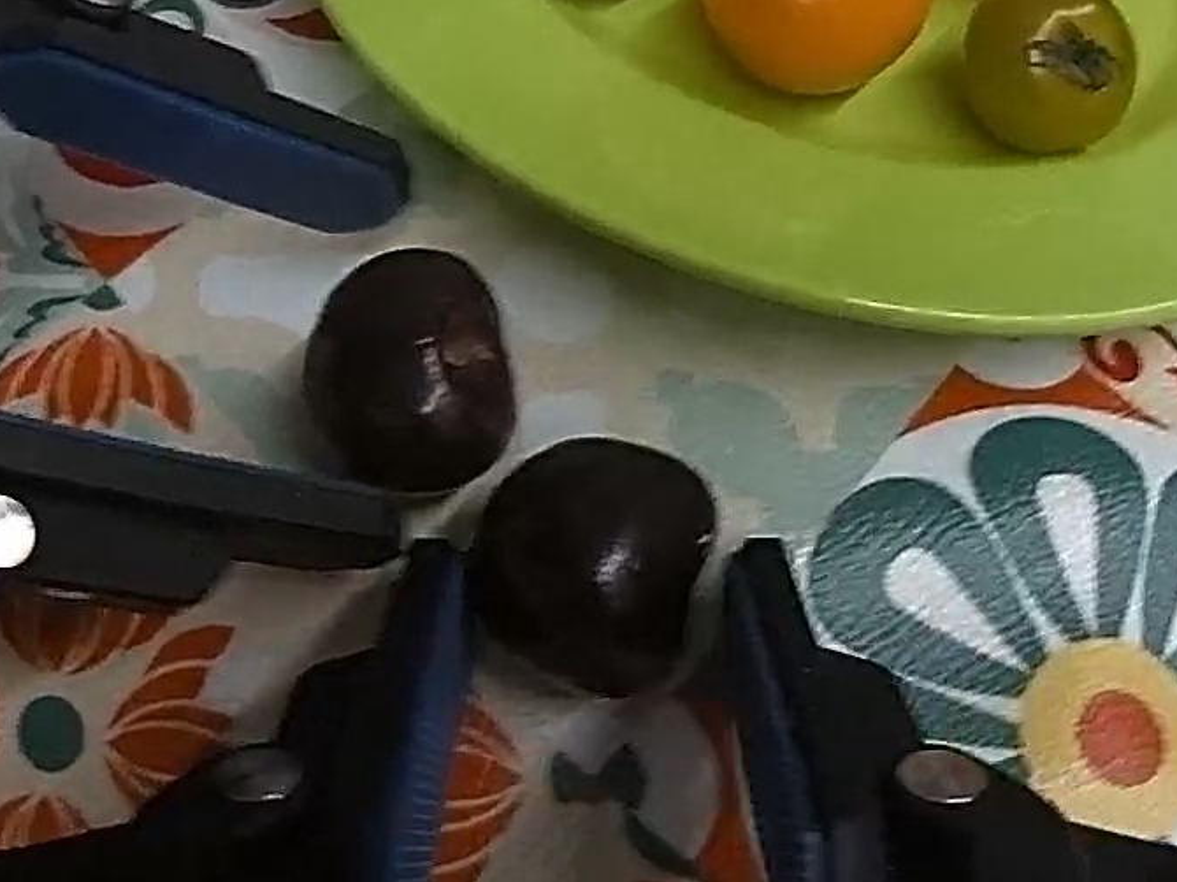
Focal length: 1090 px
**Which object has the greater depth, the green plate or the dark purple fruit located at x=585, y=557?**
the green plate

**To pick up the dark purple fruit located at x=585, y=557, how wide is it across?**
roughly 2.5cm

